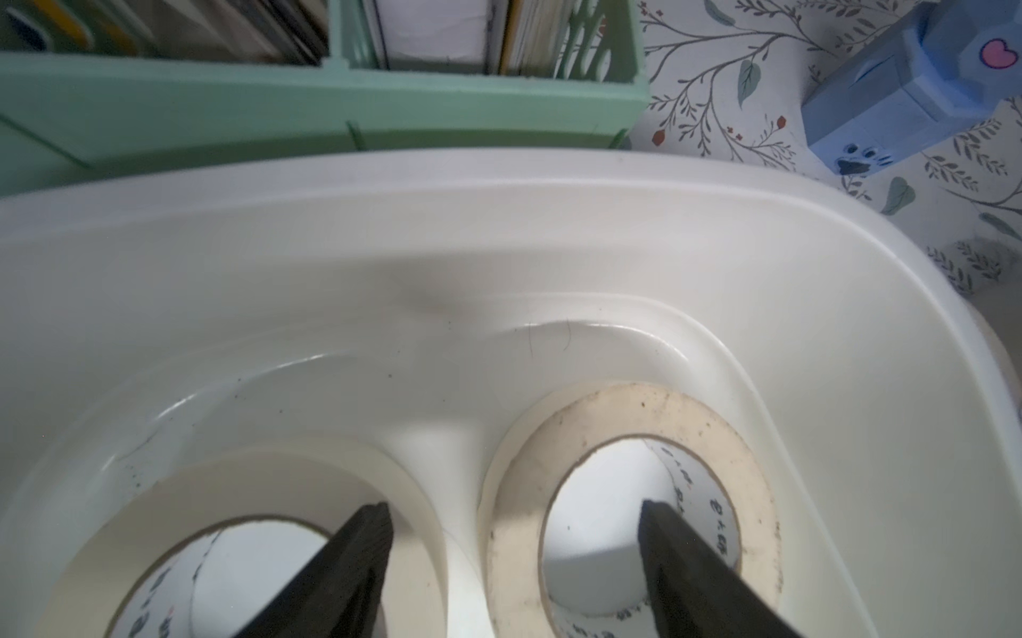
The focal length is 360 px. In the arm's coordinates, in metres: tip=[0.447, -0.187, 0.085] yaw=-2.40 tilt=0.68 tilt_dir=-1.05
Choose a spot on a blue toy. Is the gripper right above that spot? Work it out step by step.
Blue toy: pixel (912, 93)
Spot straight below the gripper: (494, 489)
Gap right in the image ≈ 0.200 m
Gap up in the image ≈ 0.164 m
Image right, in the arm's axes = (cos(yaw), sin(yaw)) = (cos(-2.40), sin(-2.40)) = (-0.737, -0.675)
Image up, in the arm's axes = (-sin(yaw), cos(yaw)) = (0.675, -0.737)
Move = gap right × image right + gap up × image up = 0.200 × (-0.737, -0.675) + 0.164 × (0.675, -0.737) = (-0.037, -0.256) m
Goal = tip + move = (0.447, -0.187) + (-0.037, -0.256) = (0.410, -0.443) m
Distance to move = √((-0.037)² + (-0.256)²) = 0.259 m
Lined up (within 0.02 m)? 0.259 ≥ 0.02, so no
